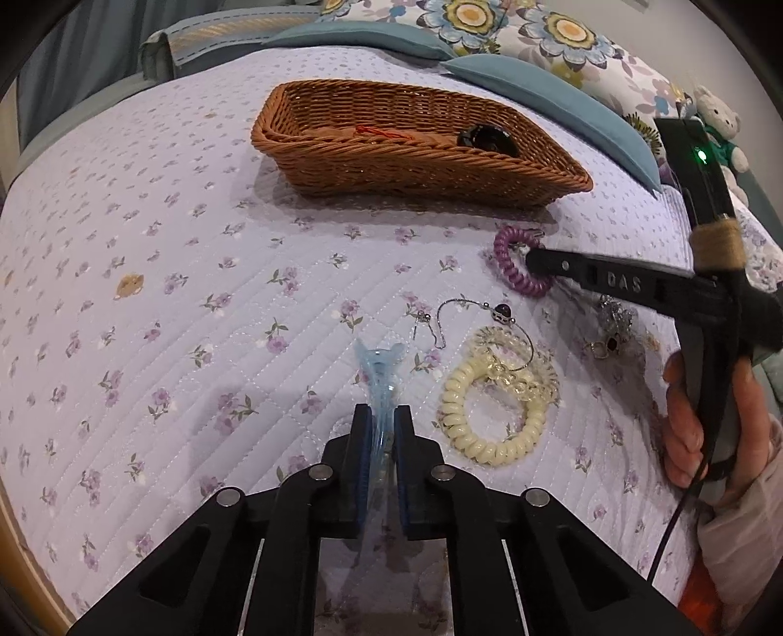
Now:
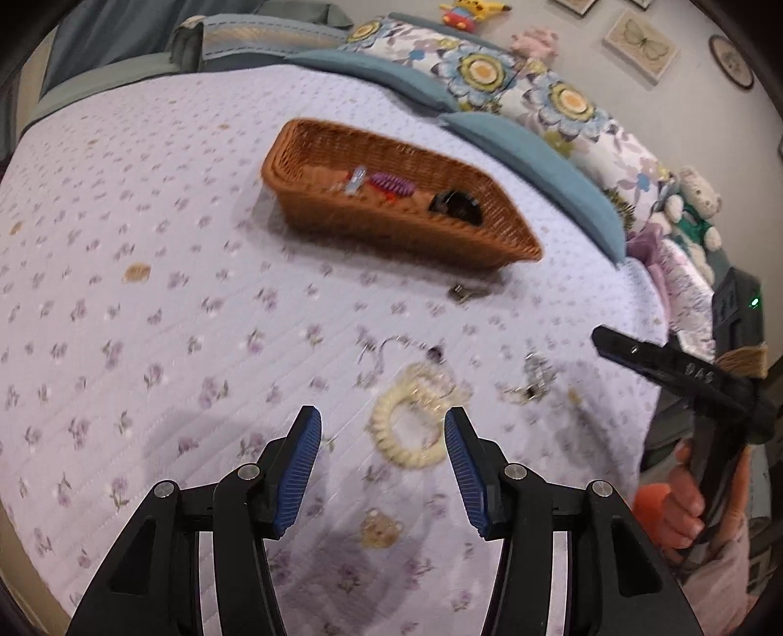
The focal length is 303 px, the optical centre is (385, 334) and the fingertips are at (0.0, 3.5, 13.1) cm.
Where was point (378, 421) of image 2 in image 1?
[449, 413]
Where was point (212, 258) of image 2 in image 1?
[212, 247]
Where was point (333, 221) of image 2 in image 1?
[349, 177]
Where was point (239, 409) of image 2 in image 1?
[269, 428]
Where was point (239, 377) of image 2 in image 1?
[263, 387]
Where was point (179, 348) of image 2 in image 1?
[185, 364]
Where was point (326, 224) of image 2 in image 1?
[342, 182]
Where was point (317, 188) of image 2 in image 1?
[322, 139]
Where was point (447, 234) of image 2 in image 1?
[487, 167]
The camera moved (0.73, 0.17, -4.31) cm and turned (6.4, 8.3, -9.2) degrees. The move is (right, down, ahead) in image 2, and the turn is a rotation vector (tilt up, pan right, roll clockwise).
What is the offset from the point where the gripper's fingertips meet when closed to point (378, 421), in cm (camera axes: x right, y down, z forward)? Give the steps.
Match in image 1: (449, 413)
Lens distortion: small
With the camera's turn undone = (449, 413) rotated by (-6.4, -8.3, 9.2) degrees = (390, 455)
Parallax in y = 455 − 421 = 34 px
Pixels from centre = 455 − 334 = 121 px
Depth = (focal length × move down − pixels from centre × move ahead) / parallax = (303 × 0.17 − 121 × (-4.31)) / 34 = (51.51 − (-521.51)) / 34 = 573.02 / 34 = 16.9 cm
Right of the camera = (x − centre x) × depth / focal length = (378 − 385) × 16.9 / 303 = -0.4 cm
Down from the camera = (y − centre y) × depth / focal length = (421 − 334) × 16.9 / 303 = 4.9 cm
From the fingertips = (right, down, depth) − fingertips = (-0.4, 4.9, 16.9) − (0.0, 3.5, 13.1) = (-0.4, 1.4, 3.8) cm
If I closed now, would that point be between the fingertips? no
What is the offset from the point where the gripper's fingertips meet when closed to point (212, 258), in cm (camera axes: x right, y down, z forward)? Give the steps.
Match in image 1: (212, 247)
Lens distortion: too large to triangulate
Depth ≈ 19.3 cm
Right of the camera ≈ -12.8 cm
Down from the camera ≈ -5.7 cm
From the fingertips = (right, down, depth) − fingertips = (-12.8, -5.7, 19.3) − (0.0, 3.5, 13.1) = (-12.8, -9.2, 6.2) cm
If I closed now, would that point be between the fingertips? no
